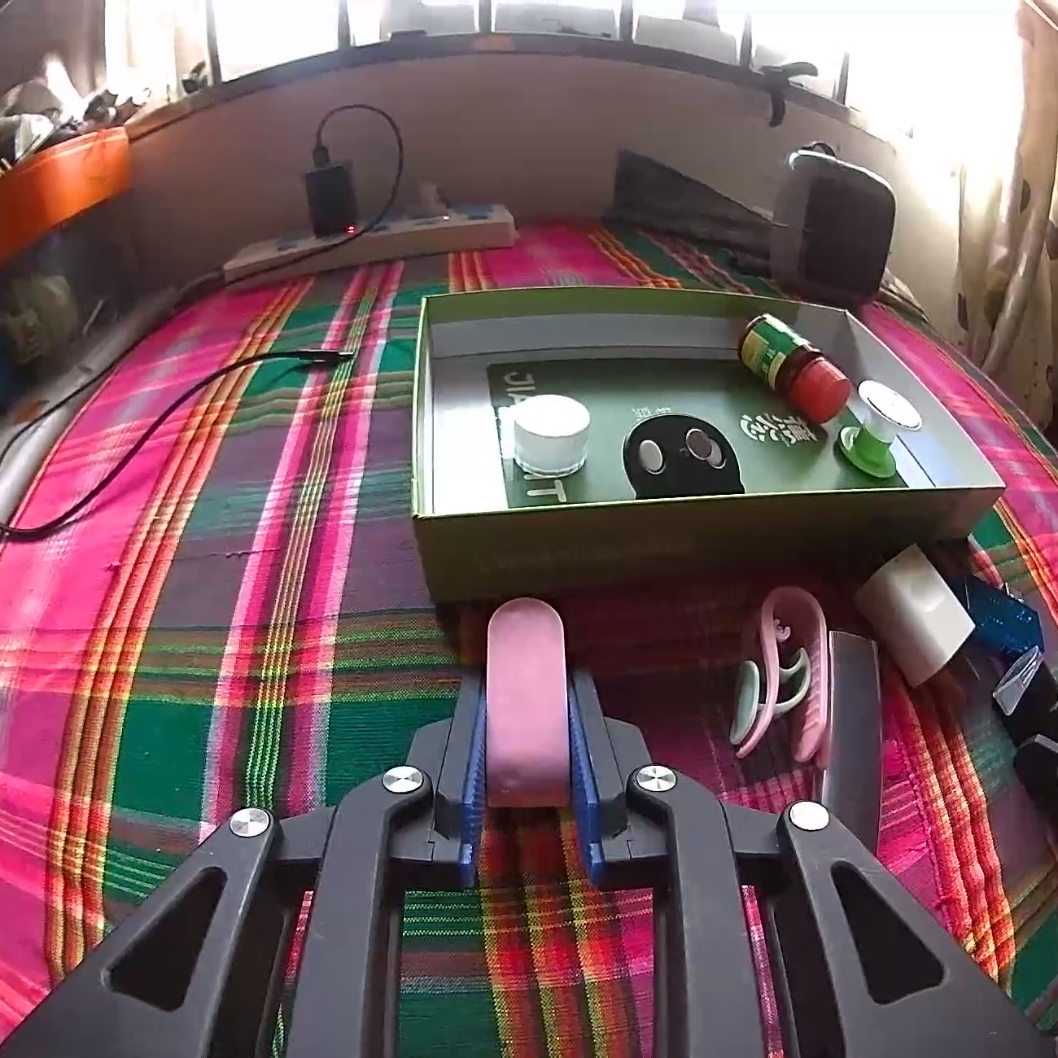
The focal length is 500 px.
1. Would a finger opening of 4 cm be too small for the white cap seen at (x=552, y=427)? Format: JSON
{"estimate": false}
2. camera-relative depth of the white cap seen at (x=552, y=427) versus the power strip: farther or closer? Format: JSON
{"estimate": "closer"}
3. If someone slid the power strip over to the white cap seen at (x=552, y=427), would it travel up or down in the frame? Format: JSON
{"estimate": "down"}
